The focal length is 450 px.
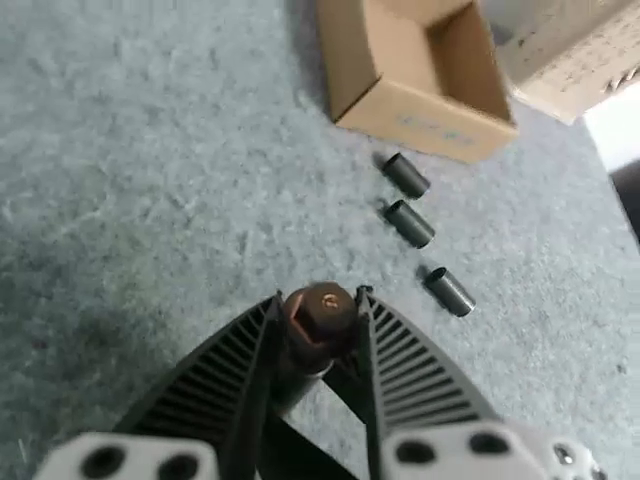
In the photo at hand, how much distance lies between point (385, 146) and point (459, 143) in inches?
2.36

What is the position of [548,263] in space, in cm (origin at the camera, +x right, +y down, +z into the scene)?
(17.3, 1.8, 34.4)

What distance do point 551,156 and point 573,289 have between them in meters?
0.12

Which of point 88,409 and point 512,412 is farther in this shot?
point 512,412

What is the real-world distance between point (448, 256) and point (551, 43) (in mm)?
281

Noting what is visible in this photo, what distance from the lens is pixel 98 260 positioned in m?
0.18

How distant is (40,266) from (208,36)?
148 millimetres

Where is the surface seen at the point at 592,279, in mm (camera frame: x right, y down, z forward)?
(221, 33, 369)

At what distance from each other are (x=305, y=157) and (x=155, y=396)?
0.18m

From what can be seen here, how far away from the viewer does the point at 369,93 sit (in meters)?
0.25

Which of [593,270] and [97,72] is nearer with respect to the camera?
[97,72]

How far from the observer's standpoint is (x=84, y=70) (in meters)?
0.20

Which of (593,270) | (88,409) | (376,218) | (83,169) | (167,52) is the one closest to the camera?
(88,409)

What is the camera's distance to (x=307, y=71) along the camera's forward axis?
0.908ft

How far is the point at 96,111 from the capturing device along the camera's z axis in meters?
0.20

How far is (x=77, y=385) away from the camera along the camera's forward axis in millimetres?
166

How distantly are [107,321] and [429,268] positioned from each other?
181 mm

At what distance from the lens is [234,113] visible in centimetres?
23.9

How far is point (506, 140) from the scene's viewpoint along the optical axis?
1.064 feet

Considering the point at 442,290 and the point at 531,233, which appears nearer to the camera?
the point at 442,290

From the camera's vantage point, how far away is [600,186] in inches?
16.82

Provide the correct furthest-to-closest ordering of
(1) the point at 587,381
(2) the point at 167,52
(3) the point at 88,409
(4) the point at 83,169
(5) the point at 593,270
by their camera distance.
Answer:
(5) the point at 593,270 > (1) the point at 587,381 > (2) the point at 167,52 > (4) the point at 83,169 > (3) the point at 88,409

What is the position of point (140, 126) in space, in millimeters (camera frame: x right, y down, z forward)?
(-83, -52, 209)
